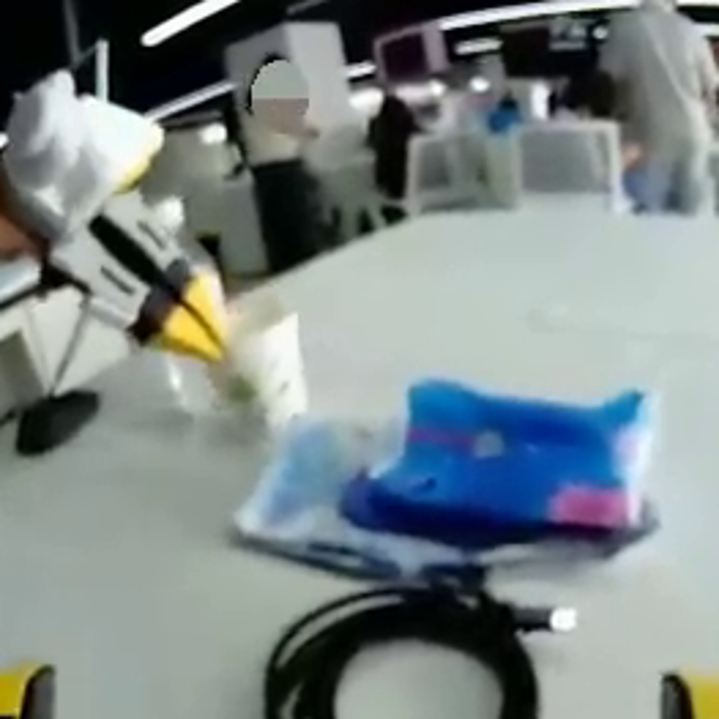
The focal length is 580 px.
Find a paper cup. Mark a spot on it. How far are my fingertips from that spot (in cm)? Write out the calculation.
Where the fingertips would meet: pixel (395, 657), depth ≈ 12.8 cm
Paper cup: pixel (261, 378), depth ≈ 39.4 cm
Ahead = object depth - fingertip depth = 39.4 - 12.8 = 26.6 cm
Right of the fingertips ≈ -7.0 cm
Down from the fingertips ≈ -8.5 cm
Total distance = √(ahead² + right² + down²) = √(26.6² + (-7.0)² + (-8.5)²) = 28.8 cm
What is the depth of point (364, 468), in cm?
33.8
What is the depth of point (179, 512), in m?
0.354
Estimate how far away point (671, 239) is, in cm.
72.3
